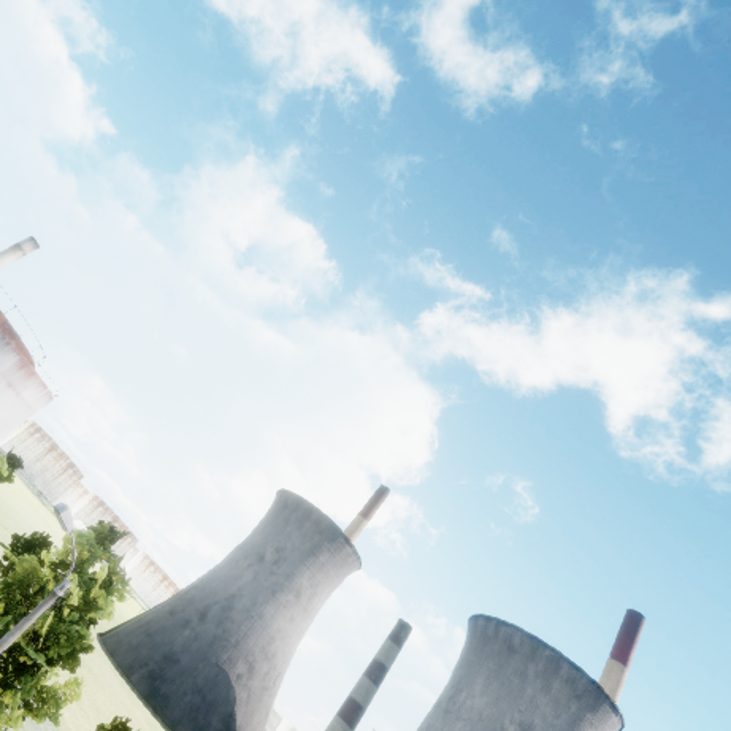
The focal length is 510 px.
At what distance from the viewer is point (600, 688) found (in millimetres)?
80039

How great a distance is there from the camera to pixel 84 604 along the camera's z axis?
1857 centimetres

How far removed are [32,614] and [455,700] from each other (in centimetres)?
8268

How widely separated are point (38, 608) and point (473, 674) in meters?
83.5

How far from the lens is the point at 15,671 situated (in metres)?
17.2

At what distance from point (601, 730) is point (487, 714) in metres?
16.6

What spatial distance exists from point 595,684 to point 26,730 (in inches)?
2970

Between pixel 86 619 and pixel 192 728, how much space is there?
79.8 m

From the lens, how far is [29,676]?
18156mm

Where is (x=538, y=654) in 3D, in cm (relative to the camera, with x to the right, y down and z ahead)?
(2472, 4252, 8150)

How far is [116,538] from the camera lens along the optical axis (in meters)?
20.8

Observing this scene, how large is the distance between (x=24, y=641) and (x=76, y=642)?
212 centimetres

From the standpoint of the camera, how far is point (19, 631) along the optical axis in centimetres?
1431

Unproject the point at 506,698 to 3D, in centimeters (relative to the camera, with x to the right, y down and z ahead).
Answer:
(1936, 4755, 7873)

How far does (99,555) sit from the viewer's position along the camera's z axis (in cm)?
2007

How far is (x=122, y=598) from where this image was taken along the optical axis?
2052 cm

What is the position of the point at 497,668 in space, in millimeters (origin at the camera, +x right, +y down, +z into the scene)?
(18886, 45323, 82135)

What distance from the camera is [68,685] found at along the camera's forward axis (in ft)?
64.6
